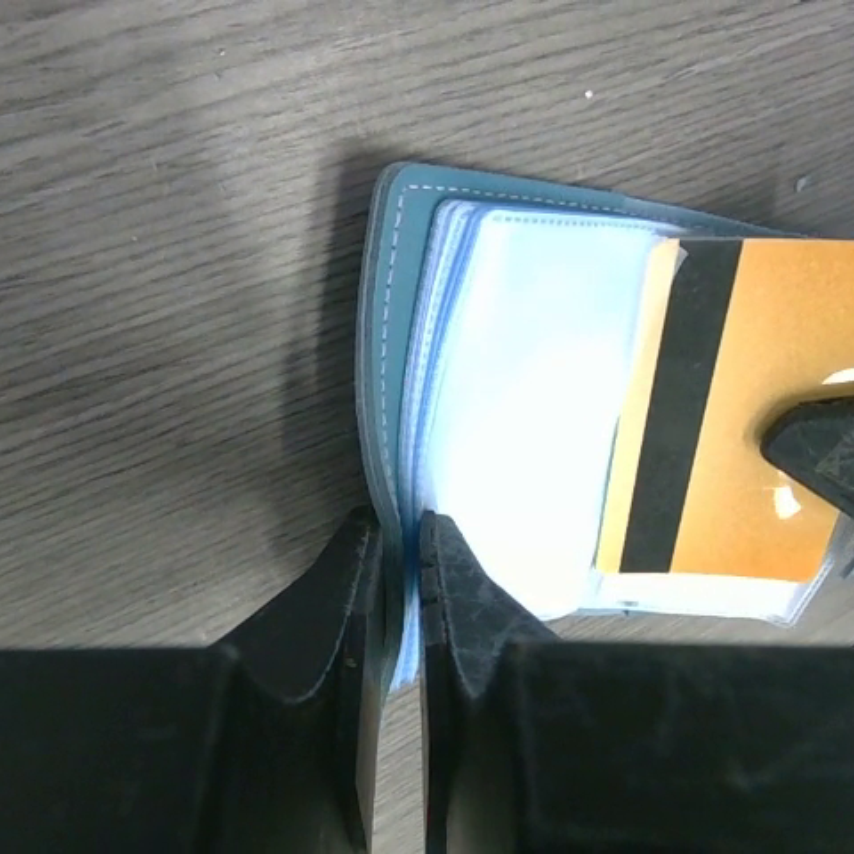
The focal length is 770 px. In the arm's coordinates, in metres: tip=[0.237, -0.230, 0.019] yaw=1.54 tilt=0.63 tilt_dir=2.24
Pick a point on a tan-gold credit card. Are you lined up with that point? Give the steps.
Tan-gold credit card: at (773, 315)
Going straight down, the gripper lands at: (374, 504)
Offset right in the picture ≈ 0.082 m
Offset up in the picture ≈ 0.033 m
Picture right, in the arm's axes = (cos(yaw), sin(yaw)) = (cos(1.54), sin(1.54)) = (0.031, 1.000)
Picture up, in the arm's axes = (-sin(yaw), cos(yaw)) = (-1.000, 0.031)
Move = offset right * picture right + offset up * picture up = 0.082 * (0.031, 1.000) + 0.033 * (-1.000, 0.031) = (-0.030, 0.083) m
Goal = tip + move = (0.237, -0.230) + (-0.030, 0.083) = (0.207, -0.147) m
Distance to move = sqrt((-0.030)^2 + 0.083^2) = 0.088 m
Lined up (within 0.02 m)? 0.088 >= 0.02, so no
